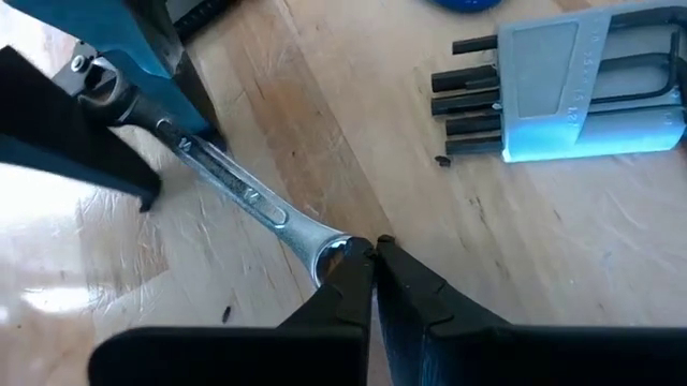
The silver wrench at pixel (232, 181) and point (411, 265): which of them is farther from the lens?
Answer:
My answer is the silver wrench at pixel (232, 181).
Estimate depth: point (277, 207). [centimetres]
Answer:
Depth: 12.0 cm.
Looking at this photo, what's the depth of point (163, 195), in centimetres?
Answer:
Close to 13.9 cm.
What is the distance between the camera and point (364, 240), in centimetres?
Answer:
I'd say 10.7 cm.
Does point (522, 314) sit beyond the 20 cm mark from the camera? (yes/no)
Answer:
no
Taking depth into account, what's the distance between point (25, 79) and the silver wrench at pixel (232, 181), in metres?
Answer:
Somewhere around 0.073 m.
